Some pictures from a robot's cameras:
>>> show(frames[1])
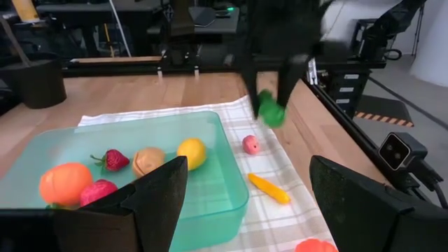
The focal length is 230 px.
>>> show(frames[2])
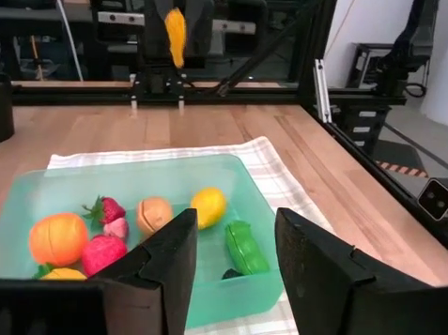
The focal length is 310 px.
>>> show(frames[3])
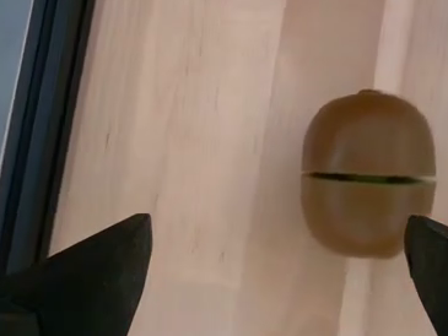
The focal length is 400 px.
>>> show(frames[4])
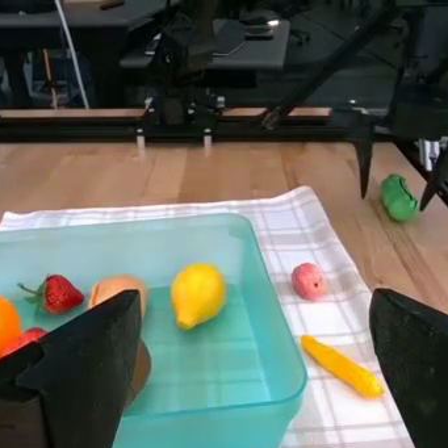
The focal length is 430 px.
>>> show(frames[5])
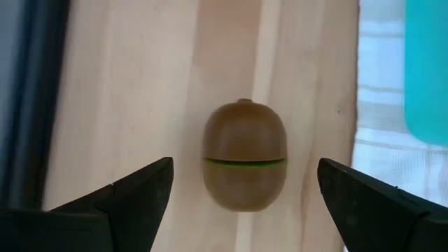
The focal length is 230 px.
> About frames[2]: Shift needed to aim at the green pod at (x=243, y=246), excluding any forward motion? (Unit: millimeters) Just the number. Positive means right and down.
[+23, +128]
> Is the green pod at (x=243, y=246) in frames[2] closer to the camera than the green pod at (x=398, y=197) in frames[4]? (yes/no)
yes
